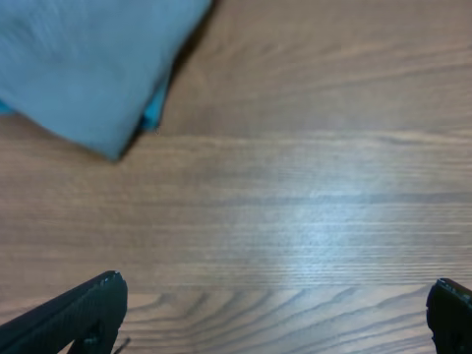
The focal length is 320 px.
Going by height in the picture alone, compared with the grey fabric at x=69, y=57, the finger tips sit lower.
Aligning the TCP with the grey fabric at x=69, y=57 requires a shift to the left.
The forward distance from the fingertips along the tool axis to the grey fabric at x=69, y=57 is 10 in.
